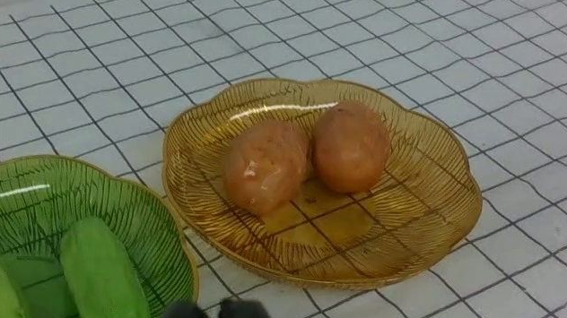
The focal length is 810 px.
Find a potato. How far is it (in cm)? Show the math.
Position in the image: (265, 164)
Opposite edges: (230, 148), (300, 183)
Size in pixels = sqrt((300 - 230)^2 + (183 - 148)^2) = 78 px
Actual size ≈ 6.1 cm
Depth = focal length * actual size / size in pixels = 810 * 6.1 / 78 = 63.3 cm
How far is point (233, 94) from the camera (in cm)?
71.4
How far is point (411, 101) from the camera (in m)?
0.784
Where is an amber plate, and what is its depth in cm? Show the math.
Position in the image: (361, 240)
Opposite edges: (163, 181), (477, 186)
Size in pixels = sqrt((477 - 163)^2 + (186 - 181)^2) = 314 px
Actual size ≈ 24.6 cm
Depth = focal length * actual size / size in pixels = 810 * 24.6 / 314 = 63.5 cm
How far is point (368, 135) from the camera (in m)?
0.641
